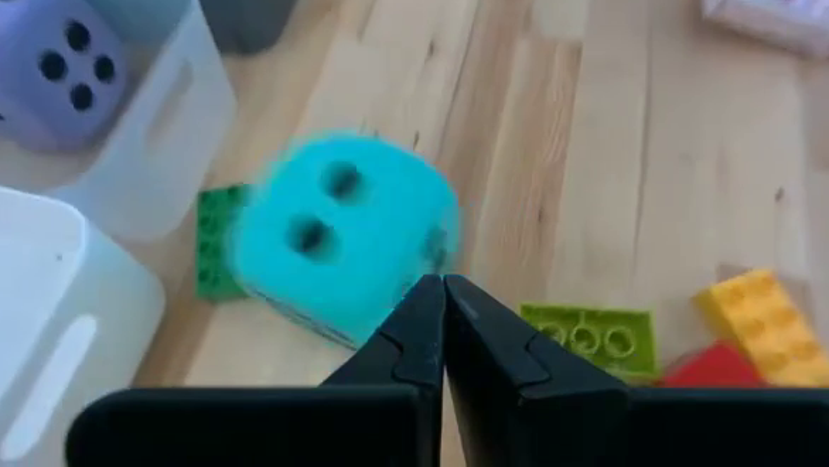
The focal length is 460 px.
### Work out how much the end effector should move sideways and vertically to point at the yellow brick located at 751,313. Report lengths in meters. No need to be exact. Answer in JSON. Use signs: + is left and up.
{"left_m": -0.16, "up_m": -0.06}

### Is the die located at 347,225 to the gripper's left or to its right? Answer in JSON.
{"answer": "left"}

### What distance lies between the green brick located at 221,200 and the tips of the gripper? Report lengths in meters. No need to be exact. Answer in JSON.
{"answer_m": 0.19}

### Given the gripper's current pointing direction, how far ahead of the fingertips is the yellow brick located at 751,313? Report lengths in meters. No need to be exact. Answer in JSON.
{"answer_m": 0.09}

### In the direction the gripper is pointing, how far off is the die located at 347,225? Report lengths in meters. No need to be exact. Answer in JSON.
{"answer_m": 0.07}

